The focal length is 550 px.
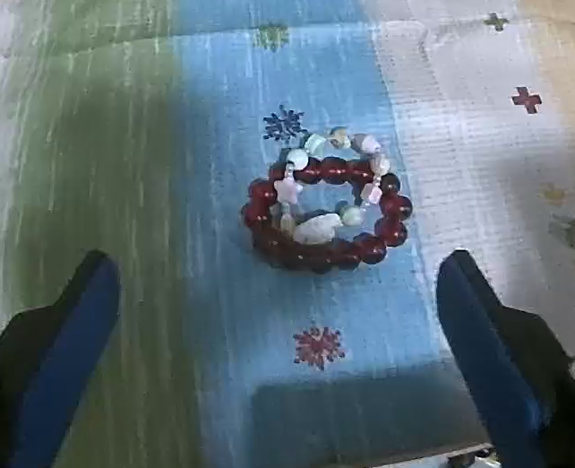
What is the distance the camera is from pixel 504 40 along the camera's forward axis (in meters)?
0.314

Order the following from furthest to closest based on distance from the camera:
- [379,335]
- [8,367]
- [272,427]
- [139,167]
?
1. [139,167]
2. [379,335]
3. [272,427]
4. [8,367]

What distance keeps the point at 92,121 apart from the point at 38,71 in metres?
0.053

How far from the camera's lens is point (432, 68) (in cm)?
30.3

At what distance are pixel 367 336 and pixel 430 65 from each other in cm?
16.1

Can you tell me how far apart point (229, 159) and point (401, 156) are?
0.294 feet

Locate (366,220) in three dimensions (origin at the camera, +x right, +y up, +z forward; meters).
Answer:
(0.039, 0.006, 0.267)

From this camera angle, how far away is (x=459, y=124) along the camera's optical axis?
0.291 meters

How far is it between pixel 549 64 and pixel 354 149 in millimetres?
147

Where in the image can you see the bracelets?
(326, 200)

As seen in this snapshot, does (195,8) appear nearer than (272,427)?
No

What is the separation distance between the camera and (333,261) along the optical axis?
0.857 ft

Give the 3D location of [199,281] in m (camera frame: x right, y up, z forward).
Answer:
(-0.040, -0.023, 0.252)

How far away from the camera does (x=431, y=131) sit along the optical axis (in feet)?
0.948

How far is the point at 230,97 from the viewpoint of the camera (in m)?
0.293

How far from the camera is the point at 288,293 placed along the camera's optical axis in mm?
255

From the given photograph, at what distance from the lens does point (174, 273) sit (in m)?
0.253

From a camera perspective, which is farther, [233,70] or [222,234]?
[233,70]
